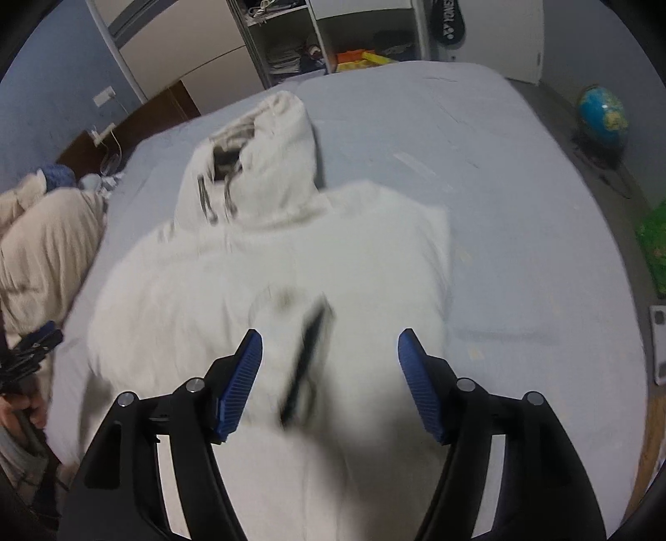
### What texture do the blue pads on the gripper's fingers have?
Fine parallel ridges

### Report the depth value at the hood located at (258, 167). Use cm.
29.5 cm

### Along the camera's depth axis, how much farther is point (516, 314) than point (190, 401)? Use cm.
13.1 cm

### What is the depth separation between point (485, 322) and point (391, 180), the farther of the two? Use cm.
13.0 cm

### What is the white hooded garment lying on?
A bed with a light grey sheet

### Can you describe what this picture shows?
A two-fingered black gripper with blue pads is held over a white hooded garment spread on a bed, with shelves and a globe in the room behind.

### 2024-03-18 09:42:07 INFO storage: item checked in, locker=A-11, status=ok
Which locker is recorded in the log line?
The log line records locker A-11.

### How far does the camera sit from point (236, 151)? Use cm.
35.9 cm

